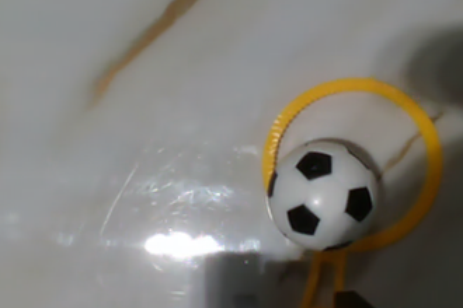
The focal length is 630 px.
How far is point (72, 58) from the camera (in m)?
0.240
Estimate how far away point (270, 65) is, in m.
0.228
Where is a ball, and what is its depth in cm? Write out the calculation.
Position in the image: (321, 191)
Edge pixels: (322, 140), (322, 249)
Apparent span = 249 − 140 = 109 px
True span ≈ 3.5 cm
Depth = focal length × true span ÷ apparent span = 630 × 3.5 ÷ 109 = 20.2 cm
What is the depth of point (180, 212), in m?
0.233
